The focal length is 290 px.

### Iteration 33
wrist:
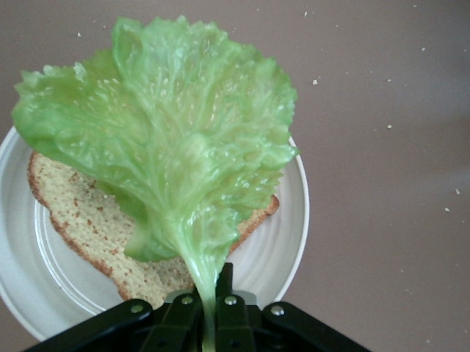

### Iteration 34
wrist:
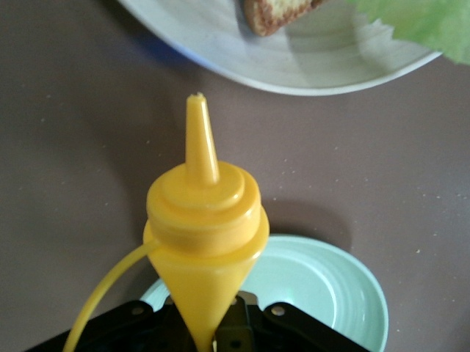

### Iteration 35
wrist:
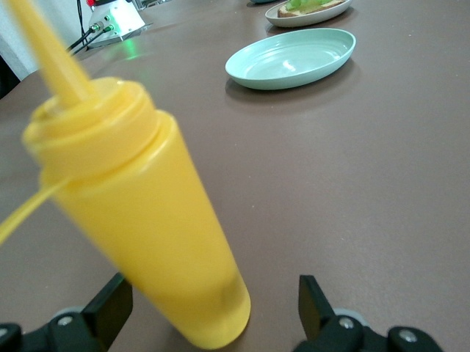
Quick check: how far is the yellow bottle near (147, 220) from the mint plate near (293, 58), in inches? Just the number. 17.5
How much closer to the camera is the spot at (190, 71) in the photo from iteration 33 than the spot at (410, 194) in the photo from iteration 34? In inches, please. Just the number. 4.0
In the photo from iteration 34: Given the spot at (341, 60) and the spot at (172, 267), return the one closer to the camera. spot at (172, 267)
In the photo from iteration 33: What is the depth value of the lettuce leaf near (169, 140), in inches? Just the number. 4.4
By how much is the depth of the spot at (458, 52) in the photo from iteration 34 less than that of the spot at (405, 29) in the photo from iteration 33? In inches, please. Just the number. 6.8
